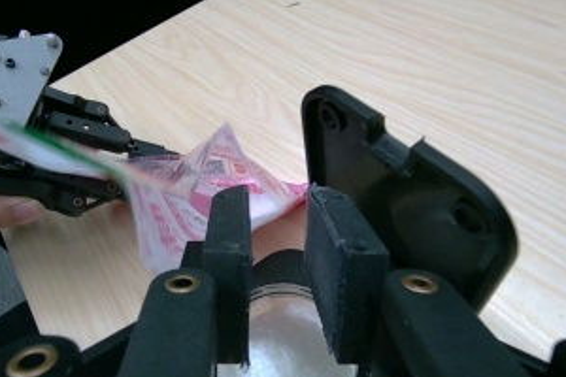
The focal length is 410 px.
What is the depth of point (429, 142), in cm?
30.8
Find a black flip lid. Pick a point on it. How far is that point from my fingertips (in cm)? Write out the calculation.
Where the fingertips would meet: pixel (275, 217), depth ≈ 11.2 cm
Black flip lid: pixel (399, 195), depth ≈ 11.4 cm
Forward = object depth − fingertip depth = 11.4 − 11.2 = 0.2 cm
Right of the fingertips ≈ 3.5 cm
Down from the fingertips ≈ -0.6 cm
Straight-line distance = √(forward² + right² + down²) = √(0.2² + 3.5² + (-0.6)²) = 3.6 cm
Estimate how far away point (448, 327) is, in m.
0.060
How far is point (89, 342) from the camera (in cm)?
26.2
